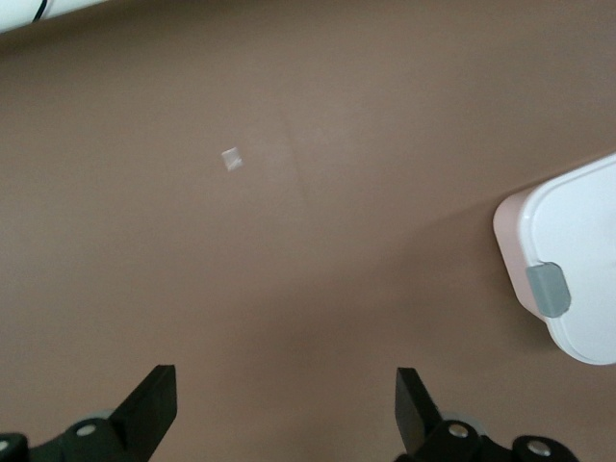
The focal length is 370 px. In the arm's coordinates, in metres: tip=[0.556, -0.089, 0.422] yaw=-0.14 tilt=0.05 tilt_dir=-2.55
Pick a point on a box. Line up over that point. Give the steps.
Box: pixel (578, 251)
Going straight down, the gripper lands at: (314, 242)
Offset right in the image ≈ 0.317 m
Offset up in the image ≈ 0.003 m
Image right, in the arm's axes = (cos(yaw), sin(yaw)) = (cos(-0.14), sin(-0.14)) = (0.990, -0.140)
Image up, in the arm's axes = (-sin(yaw), cos(yaw)) = (0.140, 0.990)
Move = offset right · image right + offset up · image up = 0.317 · (0.990, -0.140) + 0.003 · (0.140, 0.990) = (0.314, -0.041) m
Target = tip + move = (0.556, -0.089) + (0.314, -0.041) = (0.870, -0.130) m
Length of the move = √(0.314² + (-0.041)²) = 0.317 m
Lined up before moving (within 0.02 m)? 0.317 ≥ 0.02, so no
